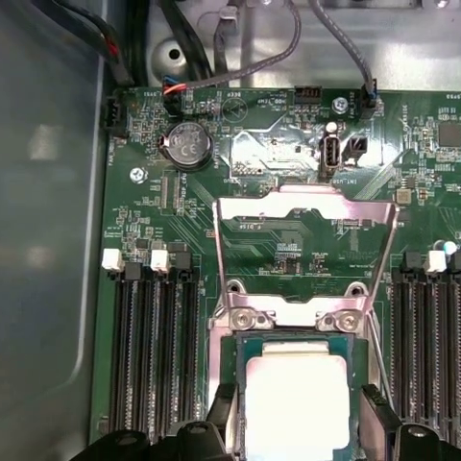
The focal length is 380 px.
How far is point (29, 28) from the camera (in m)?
0.127
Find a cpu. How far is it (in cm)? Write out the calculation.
Location: (295, 402)
Opposite edges: (245, 400), (349, 400)
Apparent size = 349 - 245 = 104 px
True size ~ 4.2 cm
Depth = focal length * true size / apparent size = 380 * 4.2 / 104 = 15.3 cm
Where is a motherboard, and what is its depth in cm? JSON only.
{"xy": [301, 230], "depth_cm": 17.6}
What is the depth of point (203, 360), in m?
0.169
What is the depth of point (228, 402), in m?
0.131
